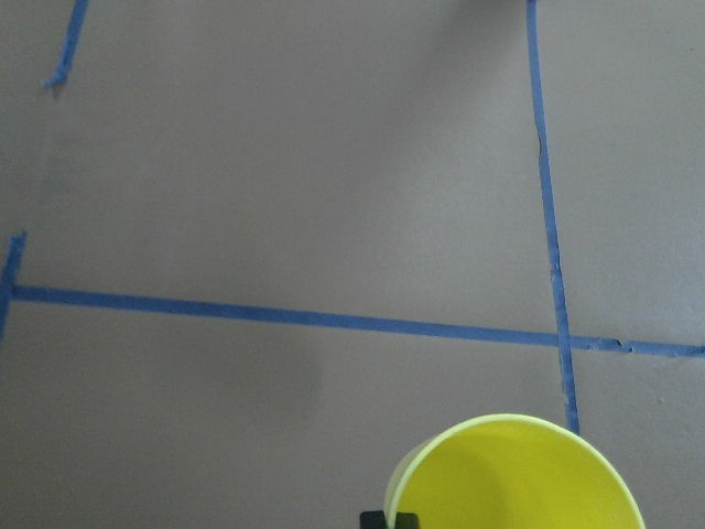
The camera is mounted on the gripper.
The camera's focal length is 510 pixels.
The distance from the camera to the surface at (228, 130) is 40.1 cm.
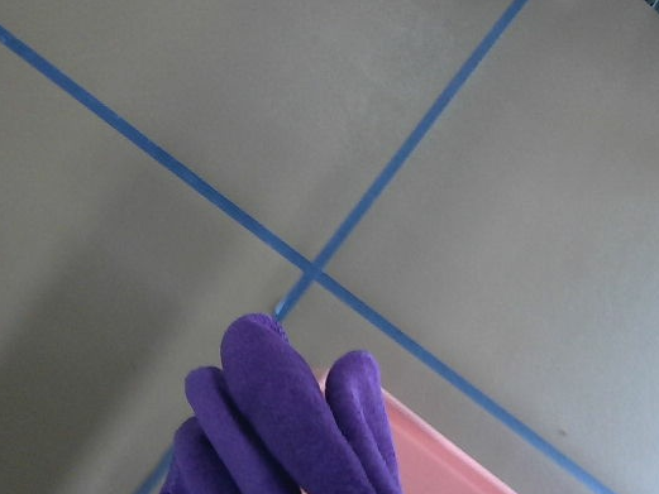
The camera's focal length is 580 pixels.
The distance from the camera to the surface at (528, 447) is 48.2 cm.
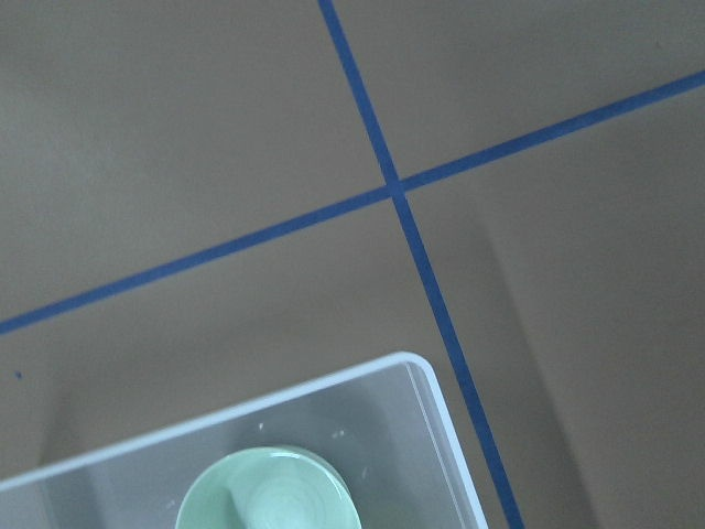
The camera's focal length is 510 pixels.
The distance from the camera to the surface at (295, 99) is 37.1 cm.
